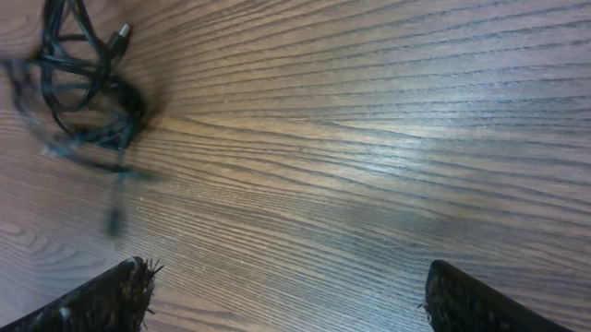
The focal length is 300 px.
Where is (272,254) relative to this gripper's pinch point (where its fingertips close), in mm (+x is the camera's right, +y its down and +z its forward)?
(-15, 34, 137)

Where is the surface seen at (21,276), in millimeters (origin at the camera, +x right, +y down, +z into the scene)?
(-379, 156, 415)

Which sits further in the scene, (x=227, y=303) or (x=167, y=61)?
(x=167, y=61)

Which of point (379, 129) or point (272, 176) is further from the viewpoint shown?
point (272, 176)

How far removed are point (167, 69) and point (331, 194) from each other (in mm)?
190

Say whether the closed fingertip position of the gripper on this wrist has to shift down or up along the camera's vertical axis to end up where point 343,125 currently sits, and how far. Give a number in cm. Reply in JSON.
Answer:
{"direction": "up", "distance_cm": 6.1}

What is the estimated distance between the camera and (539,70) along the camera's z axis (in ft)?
0.509

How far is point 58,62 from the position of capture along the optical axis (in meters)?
0.353

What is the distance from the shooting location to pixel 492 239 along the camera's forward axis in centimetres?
16.7

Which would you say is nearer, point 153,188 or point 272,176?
point 272,176

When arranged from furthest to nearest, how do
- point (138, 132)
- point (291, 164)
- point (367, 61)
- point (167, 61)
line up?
1. point (138, 132)
2. point (167, 61)
3. point (291, 164)
4. point (367, 61)

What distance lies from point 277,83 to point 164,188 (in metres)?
0.149

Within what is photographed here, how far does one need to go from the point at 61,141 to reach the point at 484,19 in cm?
43.5

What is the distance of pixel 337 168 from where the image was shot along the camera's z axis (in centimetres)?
20.6

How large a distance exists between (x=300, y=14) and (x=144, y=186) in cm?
21.5

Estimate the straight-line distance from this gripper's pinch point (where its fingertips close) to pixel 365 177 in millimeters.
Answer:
117

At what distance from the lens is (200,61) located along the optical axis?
0.256 meters

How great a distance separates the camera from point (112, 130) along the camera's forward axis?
0.314 m

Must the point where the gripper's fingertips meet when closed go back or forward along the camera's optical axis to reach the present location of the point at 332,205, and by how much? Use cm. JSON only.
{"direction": "forward", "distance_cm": 11.4}

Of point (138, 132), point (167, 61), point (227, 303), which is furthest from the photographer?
point (138, 132)

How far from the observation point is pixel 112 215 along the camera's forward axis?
1.046 ft

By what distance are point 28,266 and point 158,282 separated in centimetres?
25.9

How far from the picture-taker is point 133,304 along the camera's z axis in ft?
0.280

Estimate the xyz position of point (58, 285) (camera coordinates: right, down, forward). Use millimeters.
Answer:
(-294, 152, 373)

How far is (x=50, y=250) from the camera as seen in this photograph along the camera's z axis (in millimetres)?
379

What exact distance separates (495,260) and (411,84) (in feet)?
0.368

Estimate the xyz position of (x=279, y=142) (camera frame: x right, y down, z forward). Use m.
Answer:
(-0.010, -0.017, 0.225)
